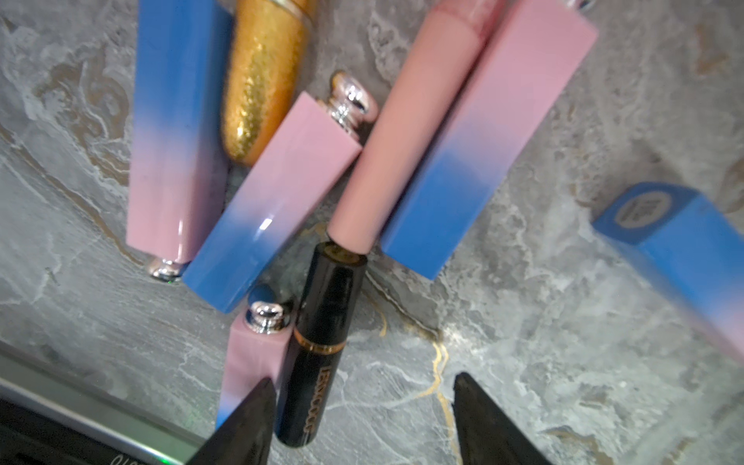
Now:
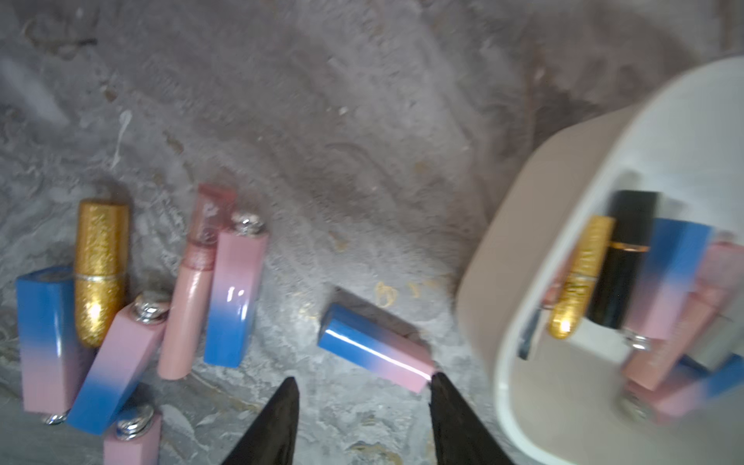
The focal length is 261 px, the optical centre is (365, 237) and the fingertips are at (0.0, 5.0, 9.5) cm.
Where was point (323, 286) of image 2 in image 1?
[631, 147]
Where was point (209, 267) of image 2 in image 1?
[483, 30]
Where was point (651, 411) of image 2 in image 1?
out of view
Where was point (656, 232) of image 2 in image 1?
out of view
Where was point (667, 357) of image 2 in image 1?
out of view
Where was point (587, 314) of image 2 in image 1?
out of view
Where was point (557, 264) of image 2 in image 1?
out of view
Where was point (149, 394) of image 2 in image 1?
[288, 276]
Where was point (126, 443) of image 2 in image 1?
[261, 337]
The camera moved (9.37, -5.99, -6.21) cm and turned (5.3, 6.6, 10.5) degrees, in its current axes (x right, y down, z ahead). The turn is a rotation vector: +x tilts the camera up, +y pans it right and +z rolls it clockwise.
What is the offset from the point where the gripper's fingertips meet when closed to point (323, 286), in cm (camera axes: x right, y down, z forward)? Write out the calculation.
Same point in image 1: (631, 147)
Lens distortion: small
Corrected for the turn = (631, 147) rotated by (-5.3, -6.6, -10.5) degrees = (554, 142)
Parallax in x = 554 - 323 = 231 px
Pixels from centre = 554 - 365 = 189 px
Depth = (focal length × move right - pixels from centre × move ahead) / parallax = (261 × 9.37 - 189 × (-6.21)) / 231 = (2445.57 - (-1173.69)) / 231 = 3619.26 / 231 = 15.7 cm
Right of the camera ≈ -2.5 cm
Down from the camera ≈ 2.7 cm
Offset = (right, down, depth) - fingertips = (-2.5, 2.7, 15.7) - (0.0, 5.0, 9.5) = (-2.5, -2.3, 6.2) cm
Between the fingers? no
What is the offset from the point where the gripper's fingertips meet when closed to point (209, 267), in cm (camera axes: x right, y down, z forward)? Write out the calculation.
Same point in image 1: (483, 30)
Lens distortion: small
Corrected for the turn = (483, 30) rotated by (-5.3, -6.6, -10.5) degrees = (409, 60)
Parallax in y = 60 - 267 = -207 px
Pixels from centre = 60 - 237 = -177 px
Depth = (focal length × move down - pixels from centre × move ahead) / parallax = (261 × (-5.99) - (-177) × (-6.21)) / (-207) = (-1563.39 - 1099.17) / (-207) = -2662.56 / (-207) = 12.9 cm
Right of the camera = (x - centre x) × depth / focal length = (209 - 365) × 12.9 / 261 = -7.7 cm
Down from the camera = (y - centre y) × depth / focal length = (267 - 237) × 12.9 / 261 = 1.5 cm
Offset = (right, down, depth) - fingertips = (-7.7, 1.5, 12.9) - (0.0, 5.0, 9.5) = (-7.7, -3.5, 3.4) cm
Between the fingers? no
